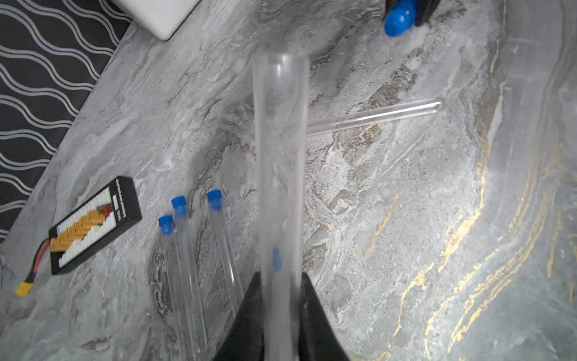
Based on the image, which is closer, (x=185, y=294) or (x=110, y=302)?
(x=185, y=294)

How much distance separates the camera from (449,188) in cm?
18.7

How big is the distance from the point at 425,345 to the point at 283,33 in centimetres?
36.0

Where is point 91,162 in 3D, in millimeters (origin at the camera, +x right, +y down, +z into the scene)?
(-326, -11, 340)

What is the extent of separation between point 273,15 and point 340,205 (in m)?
0.279

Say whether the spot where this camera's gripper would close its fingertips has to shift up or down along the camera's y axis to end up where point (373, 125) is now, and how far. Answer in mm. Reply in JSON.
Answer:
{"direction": "up", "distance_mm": 96}

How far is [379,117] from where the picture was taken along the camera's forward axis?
0.220 metres

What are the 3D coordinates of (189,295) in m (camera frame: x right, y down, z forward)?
(-0.109, 0.134, 0.231)

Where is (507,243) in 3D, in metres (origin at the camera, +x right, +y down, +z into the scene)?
(0.183, 0.057, 0.166)

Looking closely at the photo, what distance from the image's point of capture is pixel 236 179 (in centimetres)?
25.3

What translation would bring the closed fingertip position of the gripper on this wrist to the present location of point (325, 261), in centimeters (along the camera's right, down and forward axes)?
(4.0, 3.5, 10.6)

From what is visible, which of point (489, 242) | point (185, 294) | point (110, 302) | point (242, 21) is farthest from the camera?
point (242, 21)

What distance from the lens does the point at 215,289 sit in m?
0.226

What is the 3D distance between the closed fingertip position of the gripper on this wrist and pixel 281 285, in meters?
0.016

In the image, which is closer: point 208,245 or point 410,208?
point 410,208

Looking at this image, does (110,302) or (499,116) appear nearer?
(499,116)

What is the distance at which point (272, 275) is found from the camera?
8.5 centimetres

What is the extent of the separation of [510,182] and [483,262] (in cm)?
6.9

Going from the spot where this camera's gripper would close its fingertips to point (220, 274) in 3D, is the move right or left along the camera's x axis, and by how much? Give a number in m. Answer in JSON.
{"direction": "left", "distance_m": 0.073}

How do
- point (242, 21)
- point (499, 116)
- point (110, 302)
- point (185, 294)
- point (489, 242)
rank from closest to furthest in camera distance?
point (489, 242) < point (499, 116) < point (185, 294) < point (110, 302) < point (242, 21)

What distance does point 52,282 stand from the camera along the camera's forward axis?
297 millimetres

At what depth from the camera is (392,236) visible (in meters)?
0.190

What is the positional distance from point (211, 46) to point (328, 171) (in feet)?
0.893

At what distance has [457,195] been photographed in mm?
184

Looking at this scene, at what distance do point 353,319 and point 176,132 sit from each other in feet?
1.020

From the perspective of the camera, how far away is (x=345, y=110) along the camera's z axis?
0.233 meters

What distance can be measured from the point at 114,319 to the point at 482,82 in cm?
48.6
